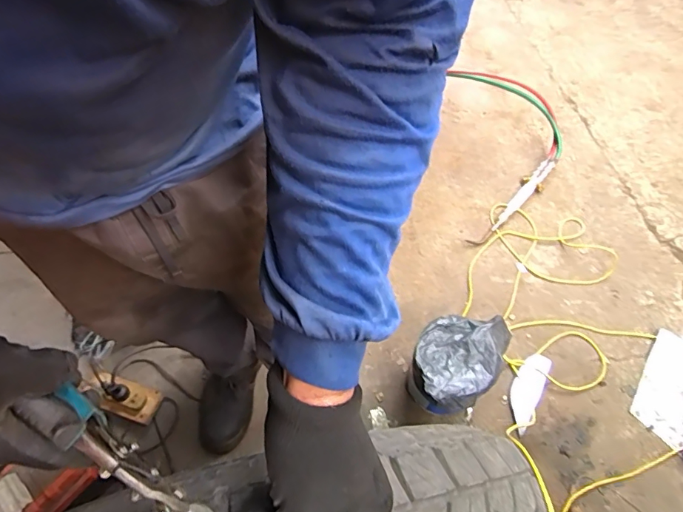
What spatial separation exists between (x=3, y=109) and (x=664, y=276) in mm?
1497

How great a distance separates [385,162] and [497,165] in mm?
1334

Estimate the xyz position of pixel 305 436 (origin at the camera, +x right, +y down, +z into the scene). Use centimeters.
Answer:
(-2.3, 11.2, 27.7)

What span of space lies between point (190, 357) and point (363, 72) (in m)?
1.051

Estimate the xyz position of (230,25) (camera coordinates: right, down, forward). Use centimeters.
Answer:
(-7.9, -16.3, 31.5)

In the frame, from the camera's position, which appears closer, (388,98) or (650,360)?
(388,98)

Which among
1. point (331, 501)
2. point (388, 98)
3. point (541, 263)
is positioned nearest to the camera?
point (388, 98)

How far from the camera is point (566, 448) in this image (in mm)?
1042

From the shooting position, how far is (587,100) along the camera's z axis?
1613 millimetres

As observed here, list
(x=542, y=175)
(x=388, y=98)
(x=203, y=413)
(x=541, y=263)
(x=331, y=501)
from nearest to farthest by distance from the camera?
(x=388, y=98) < (x=331, y=501) < (x=203, y=413) < (x=541, y=263) < (x=542, y=175)

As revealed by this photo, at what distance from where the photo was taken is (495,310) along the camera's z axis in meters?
1.216

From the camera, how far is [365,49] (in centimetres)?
24.4

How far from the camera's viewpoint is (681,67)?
1.735m

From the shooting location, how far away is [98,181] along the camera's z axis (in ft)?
1.158

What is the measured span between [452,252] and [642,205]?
24.01 inches

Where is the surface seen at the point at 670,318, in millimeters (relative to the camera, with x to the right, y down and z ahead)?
(862, 164, 1209)

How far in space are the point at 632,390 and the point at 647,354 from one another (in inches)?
4.20

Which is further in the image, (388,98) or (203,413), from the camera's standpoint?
(203,413)

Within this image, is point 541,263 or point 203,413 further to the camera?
point 541,263

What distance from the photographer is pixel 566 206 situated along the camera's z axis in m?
1.400

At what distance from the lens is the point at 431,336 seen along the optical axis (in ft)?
3.178

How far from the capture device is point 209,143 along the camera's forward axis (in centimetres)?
41.1

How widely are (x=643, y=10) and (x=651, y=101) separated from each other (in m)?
0.529
